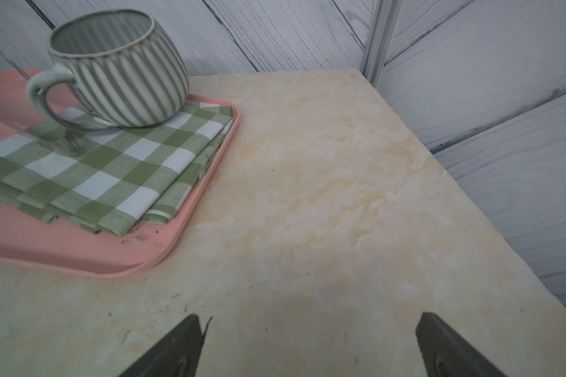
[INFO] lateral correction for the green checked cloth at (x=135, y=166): left: 17 cm
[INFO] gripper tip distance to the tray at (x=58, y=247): 20 cm
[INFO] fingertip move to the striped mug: left: 19 cm, up: 10 cm, forward: 17 cm
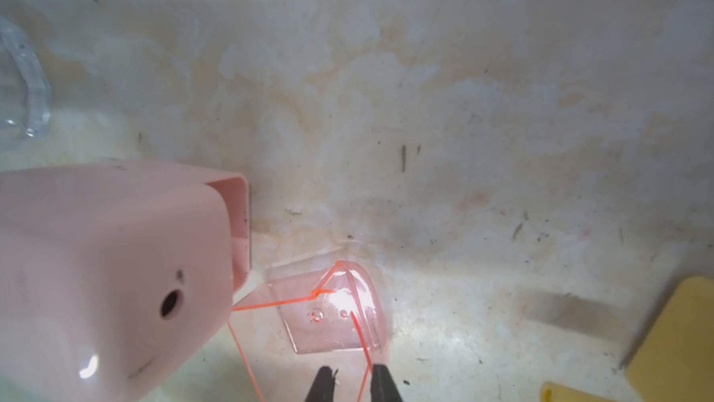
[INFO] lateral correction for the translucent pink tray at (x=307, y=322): left: 3 cm
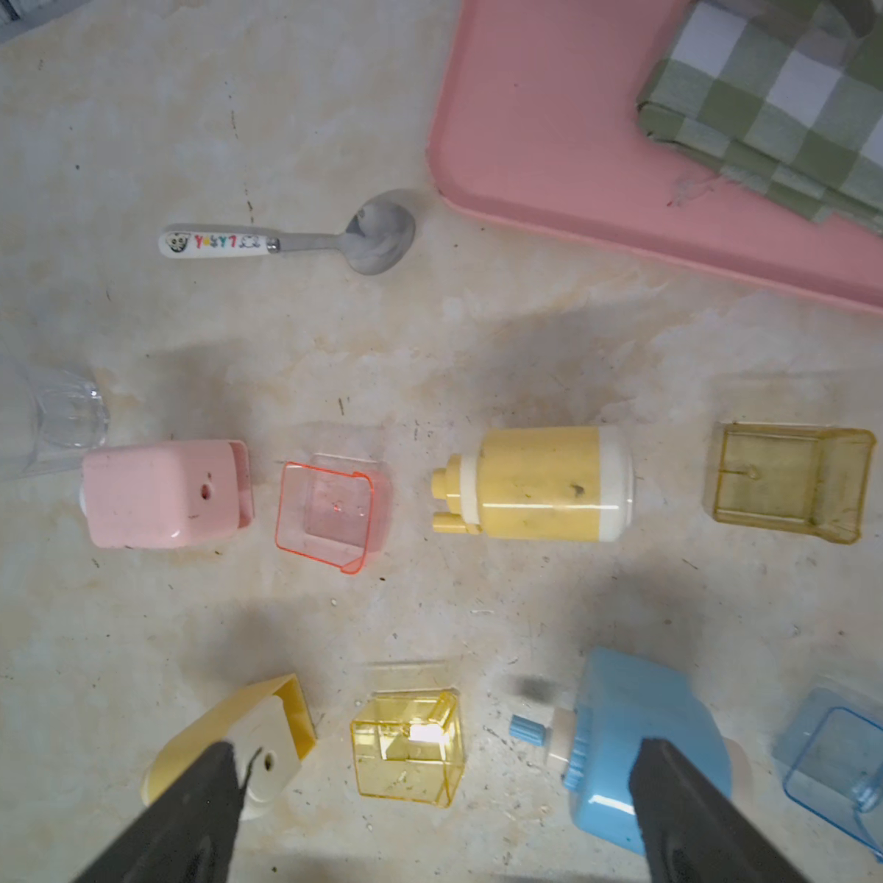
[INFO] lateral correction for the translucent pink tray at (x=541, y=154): right: 5 cm
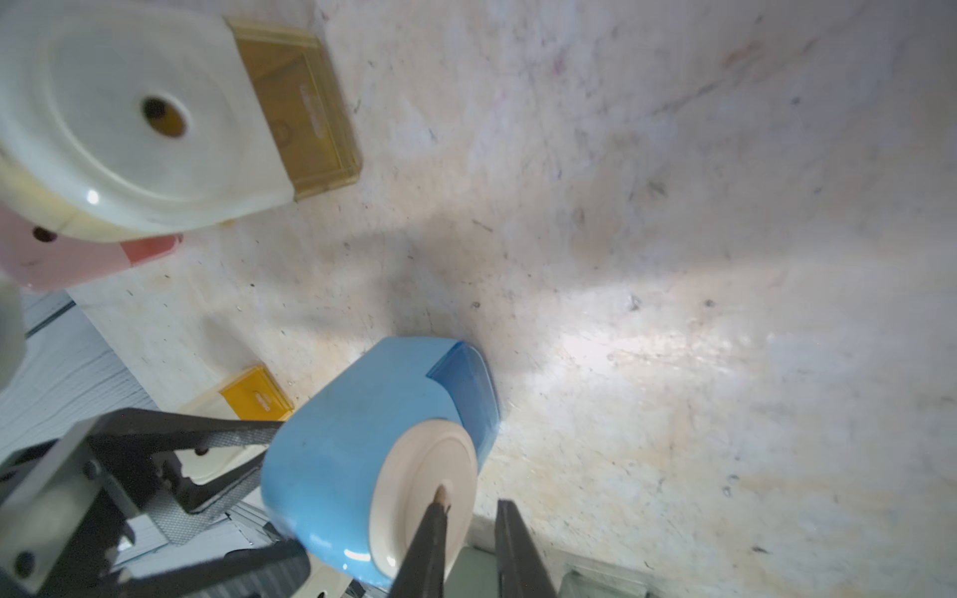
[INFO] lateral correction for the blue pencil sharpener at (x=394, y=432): left: 3 cm
